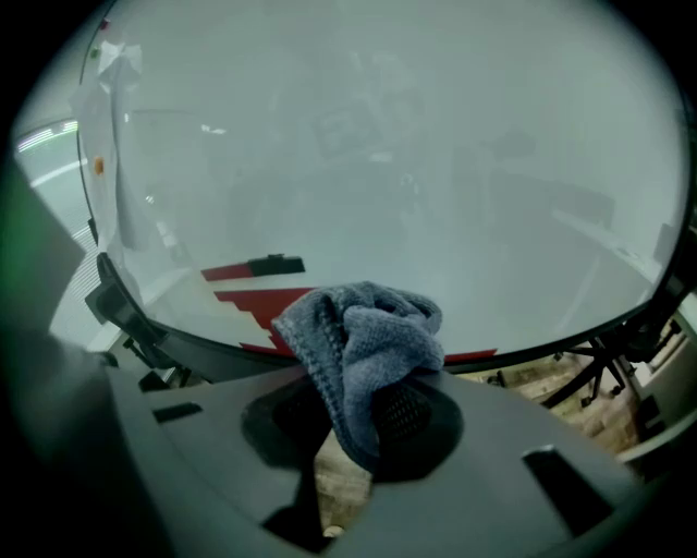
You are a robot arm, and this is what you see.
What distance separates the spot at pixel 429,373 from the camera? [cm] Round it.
8 cm
